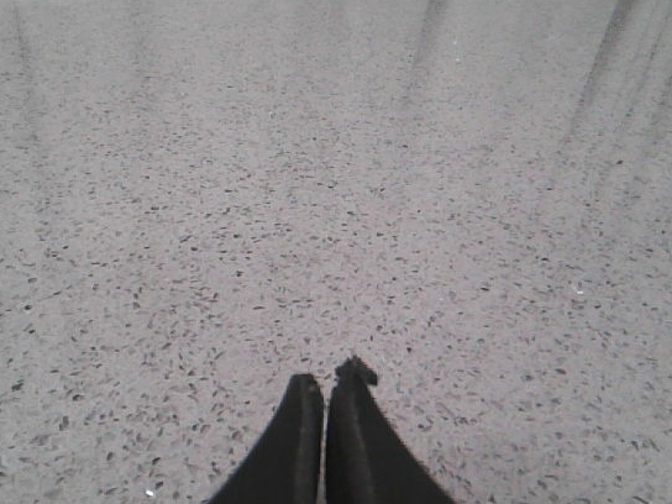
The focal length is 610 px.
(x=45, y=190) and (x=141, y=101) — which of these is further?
(x=141, y=101)

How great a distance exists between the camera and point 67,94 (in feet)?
1.08

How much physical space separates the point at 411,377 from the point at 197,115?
7.91 inches

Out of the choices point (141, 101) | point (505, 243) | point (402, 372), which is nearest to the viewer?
point (402, 372)

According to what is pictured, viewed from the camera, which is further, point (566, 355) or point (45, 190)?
point (45, 190)

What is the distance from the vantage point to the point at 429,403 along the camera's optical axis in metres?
0.17

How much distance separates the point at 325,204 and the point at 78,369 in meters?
0.12

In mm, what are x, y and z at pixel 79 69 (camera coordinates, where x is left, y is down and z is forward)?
(152, -108, 361)

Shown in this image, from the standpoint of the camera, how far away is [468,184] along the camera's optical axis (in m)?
0.28

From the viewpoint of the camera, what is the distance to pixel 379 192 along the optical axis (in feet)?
0.88

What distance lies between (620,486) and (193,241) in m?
0.16

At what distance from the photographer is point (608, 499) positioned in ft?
0.51

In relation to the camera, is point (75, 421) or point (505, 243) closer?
point (75, 421)

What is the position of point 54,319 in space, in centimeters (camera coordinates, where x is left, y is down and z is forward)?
(8.8, 2.1, 19.1)

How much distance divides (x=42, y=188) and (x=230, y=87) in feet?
0.45

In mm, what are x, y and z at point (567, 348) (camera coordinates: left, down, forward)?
(-74, 31, 197)

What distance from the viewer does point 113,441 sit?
0.515ft

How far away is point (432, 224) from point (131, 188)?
5.02 inches

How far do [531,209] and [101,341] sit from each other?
0.18 meters

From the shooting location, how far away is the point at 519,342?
19.8cm

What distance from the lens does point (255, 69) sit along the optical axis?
0.38m

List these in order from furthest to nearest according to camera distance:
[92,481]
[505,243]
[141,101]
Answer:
[141,101] > [505,243] > [92,481]

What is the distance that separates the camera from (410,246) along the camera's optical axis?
0.777ft
